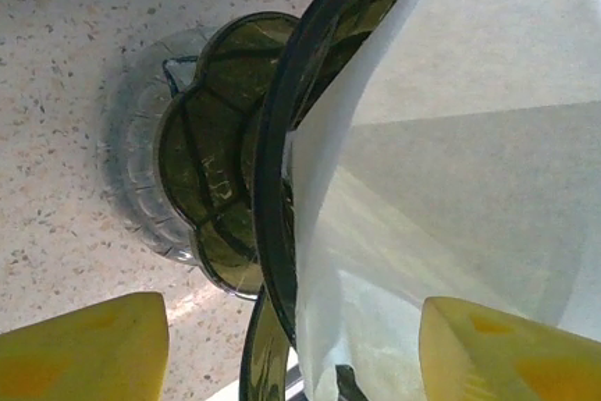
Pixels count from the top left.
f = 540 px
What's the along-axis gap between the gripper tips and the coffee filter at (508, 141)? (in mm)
~35 millimeters
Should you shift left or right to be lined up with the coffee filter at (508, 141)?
right
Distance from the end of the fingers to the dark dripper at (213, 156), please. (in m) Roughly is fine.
~0.08 meters
